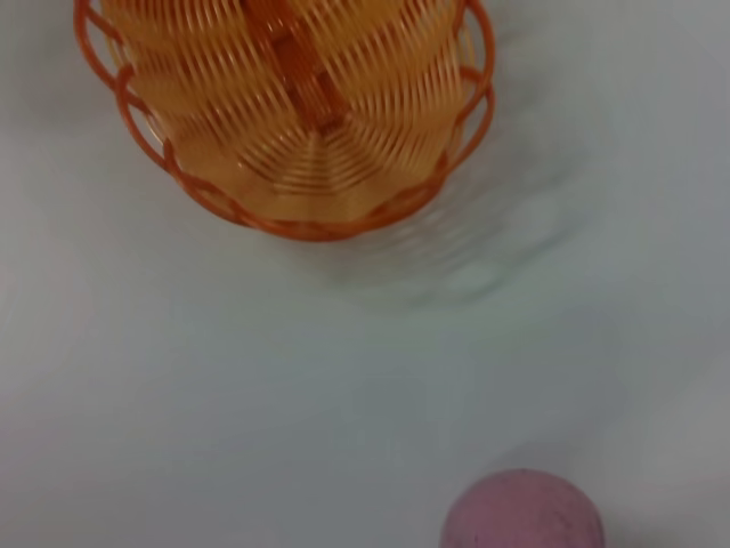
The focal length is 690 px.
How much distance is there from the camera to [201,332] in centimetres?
24.3

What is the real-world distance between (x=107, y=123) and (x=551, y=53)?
171 millimetres

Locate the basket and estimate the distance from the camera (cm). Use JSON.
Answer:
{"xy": [291, 109], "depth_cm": 25.4}

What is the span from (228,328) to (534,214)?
4.59 inches

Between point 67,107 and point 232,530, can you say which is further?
point 67,107

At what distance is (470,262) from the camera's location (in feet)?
0.808

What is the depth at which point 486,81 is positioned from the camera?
8.46 inches

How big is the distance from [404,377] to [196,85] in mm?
128

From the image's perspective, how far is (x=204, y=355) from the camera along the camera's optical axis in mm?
241

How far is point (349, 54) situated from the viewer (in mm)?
257

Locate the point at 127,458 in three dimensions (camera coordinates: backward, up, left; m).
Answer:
(-0.233, -0.061, 0.082)

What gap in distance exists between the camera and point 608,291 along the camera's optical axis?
0.242m

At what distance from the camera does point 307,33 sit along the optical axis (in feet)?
0.864

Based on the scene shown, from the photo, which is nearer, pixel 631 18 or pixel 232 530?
pixel 232 530

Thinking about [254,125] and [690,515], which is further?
[254,125]

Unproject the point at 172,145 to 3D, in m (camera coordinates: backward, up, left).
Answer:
(-0.224, 0.042, 0.064)

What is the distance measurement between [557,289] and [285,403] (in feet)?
0.335

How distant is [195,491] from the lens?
229 millimetres
